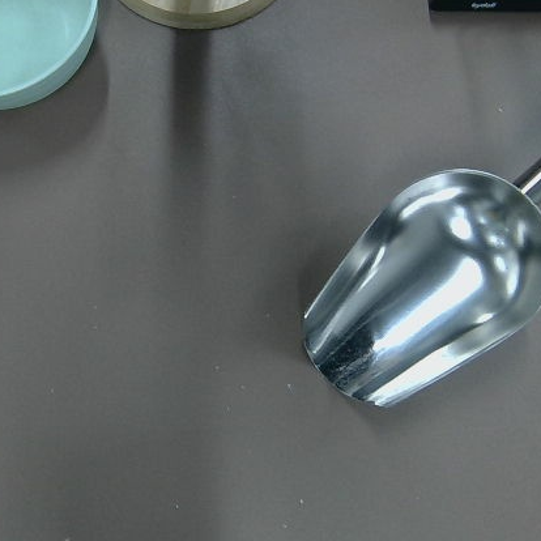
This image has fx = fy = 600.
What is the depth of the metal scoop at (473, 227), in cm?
32.6
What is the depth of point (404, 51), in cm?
40.9
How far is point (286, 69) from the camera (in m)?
0.408
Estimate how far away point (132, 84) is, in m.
0.408
